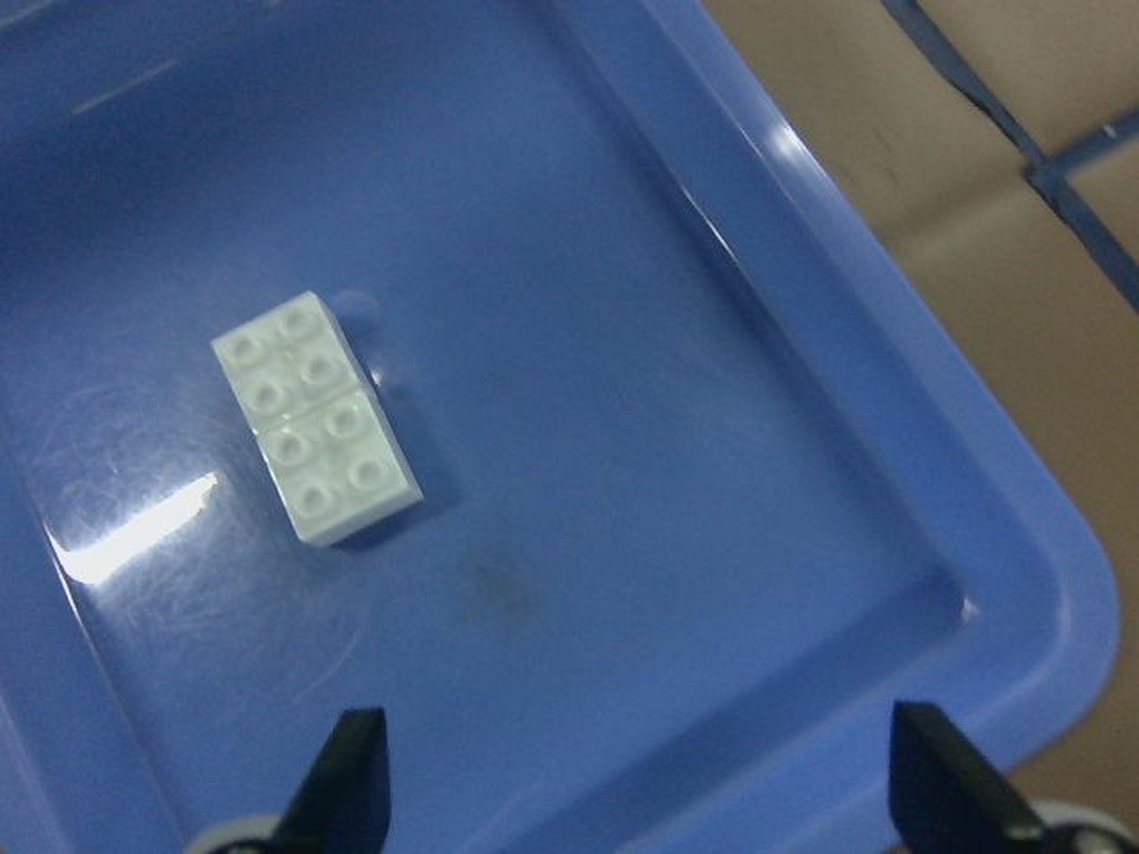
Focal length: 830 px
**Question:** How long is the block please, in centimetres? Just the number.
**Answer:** 6.7

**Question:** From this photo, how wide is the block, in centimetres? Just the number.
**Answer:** 3.4

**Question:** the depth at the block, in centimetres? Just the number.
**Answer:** 22.8

